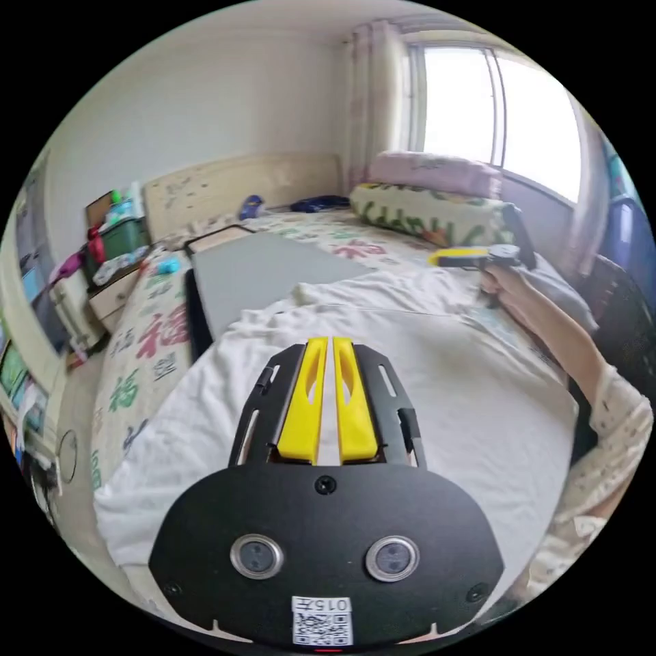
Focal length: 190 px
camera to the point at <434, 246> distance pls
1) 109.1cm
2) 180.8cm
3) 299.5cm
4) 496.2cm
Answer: 1)
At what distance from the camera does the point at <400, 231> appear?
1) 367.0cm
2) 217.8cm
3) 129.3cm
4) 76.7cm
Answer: 3)
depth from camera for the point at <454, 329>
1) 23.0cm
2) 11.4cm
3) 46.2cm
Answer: 3)
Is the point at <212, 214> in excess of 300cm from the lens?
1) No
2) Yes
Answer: 1)
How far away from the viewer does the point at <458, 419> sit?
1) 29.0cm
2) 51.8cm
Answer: 1)
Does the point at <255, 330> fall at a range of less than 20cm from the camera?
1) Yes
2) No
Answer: 2)
